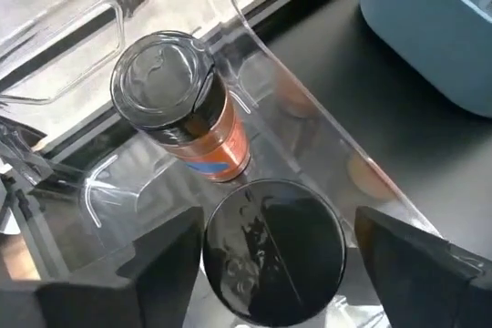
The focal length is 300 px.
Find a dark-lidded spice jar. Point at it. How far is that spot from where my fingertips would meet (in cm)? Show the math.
Where the fingertips would meet: pixel (281, 218), depth ≈ 11.0 cm
Dark-lidded spice jar: pixel (274, 251), depth ≈ 9.3 cm
Ahead = object depth - fingertip depth = 9.3 - 11.0 = -1.7 cm
Right of the fingertips ≈ -0.4 cm
Down from the fingertips ≈ 0.7 cm
Total distance = sqrt(ahead^2 + right^2 + down^2) = sqrt((-1.7)^2 + (-0.4)^2 + 0.7^2) = 1.9 cm
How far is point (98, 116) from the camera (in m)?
0.223
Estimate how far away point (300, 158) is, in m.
0.213
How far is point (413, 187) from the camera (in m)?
0.199
